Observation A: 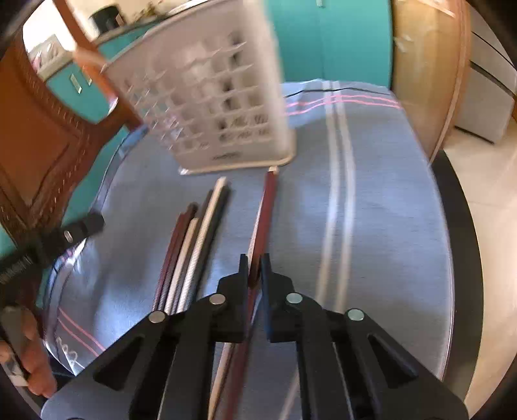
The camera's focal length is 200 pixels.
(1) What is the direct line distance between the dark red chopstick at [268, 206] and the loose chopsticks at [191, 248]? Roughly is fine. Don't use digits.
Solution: Seven centimetres.
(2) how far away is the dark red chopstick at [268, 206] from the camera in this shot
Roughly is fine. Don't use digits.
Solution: Fifteen centimetres.
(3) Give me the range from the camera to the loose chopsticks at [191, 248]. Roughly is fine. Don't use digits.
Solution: Sixteen centimetres.
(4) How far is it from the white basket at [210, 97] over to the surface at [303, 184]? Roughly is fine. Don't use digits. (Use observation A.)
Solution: Ten centimetres.
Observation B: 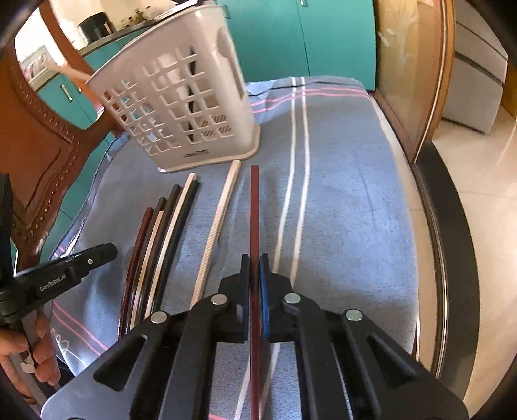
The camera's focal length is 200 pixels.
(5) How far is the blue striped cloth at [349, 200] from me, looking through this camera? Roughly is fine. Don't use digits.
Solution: Thirteen centimetres.
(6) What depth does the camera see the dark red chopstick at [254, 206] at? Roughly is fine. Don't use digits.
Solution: Fifteen centimetres.
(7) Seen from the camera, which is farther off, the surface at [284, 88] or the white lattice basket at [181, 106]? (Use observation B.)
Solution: The surface at [284, 88].
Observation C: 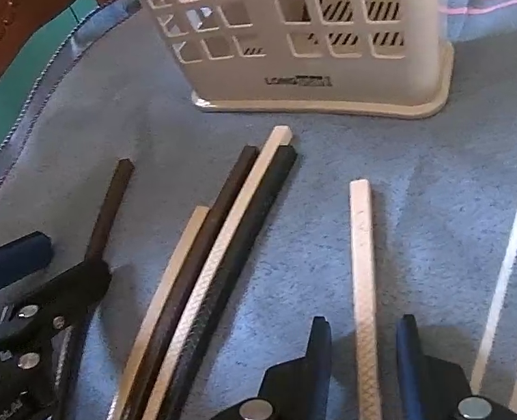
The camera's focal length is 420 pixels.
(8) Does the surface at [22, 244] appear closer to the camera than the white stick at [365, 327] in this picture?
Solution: No.
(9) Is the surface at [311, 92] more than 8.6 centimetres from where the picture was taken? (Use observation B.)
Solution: Yes.
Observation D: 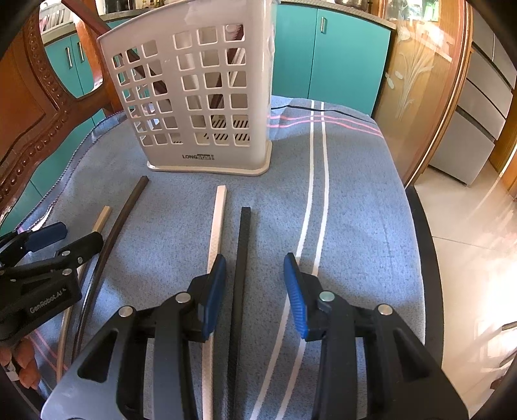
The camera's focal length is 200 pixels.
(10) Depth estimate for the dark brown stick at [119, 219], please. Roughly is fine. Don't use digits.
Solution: Fourteen centimetres.
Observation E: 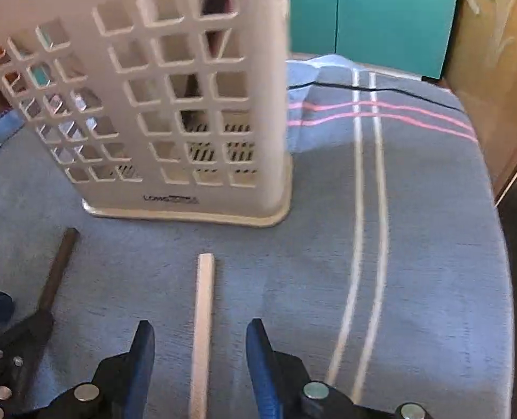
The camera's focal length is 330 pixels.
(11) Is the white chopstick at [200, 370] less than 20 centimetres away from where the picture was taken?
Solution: Yes.
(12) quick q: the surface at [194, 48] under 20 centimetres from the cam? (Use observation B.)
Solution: Yes.
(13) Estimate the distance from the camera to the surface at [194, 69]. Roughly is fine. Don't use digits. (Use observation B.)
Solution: Twelve centimetres.
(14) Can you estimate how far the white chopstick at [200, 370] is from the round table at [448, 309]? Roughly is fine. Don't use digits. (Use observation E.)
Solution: Twelve centimetres.
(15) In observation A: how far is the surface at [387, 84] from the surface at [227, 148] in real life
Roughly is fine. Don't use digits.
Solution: One hundred twenty-seven centimetres.
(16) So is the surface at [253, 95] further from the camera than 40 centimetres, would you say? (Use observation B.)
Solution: No.
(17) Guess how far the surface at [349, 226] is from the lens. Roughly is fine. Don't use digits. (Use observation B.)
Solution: Thirteen centimetres.
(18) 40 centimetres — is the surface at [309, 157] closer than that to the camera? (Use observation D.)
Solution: Yes.
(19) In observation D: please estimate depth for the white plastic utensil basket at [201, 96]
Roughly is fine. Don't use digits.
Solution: Twelve centimetres.
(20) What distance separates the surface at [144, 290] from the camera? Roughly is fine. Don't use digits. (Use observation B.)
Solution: Fourteen centimetres.
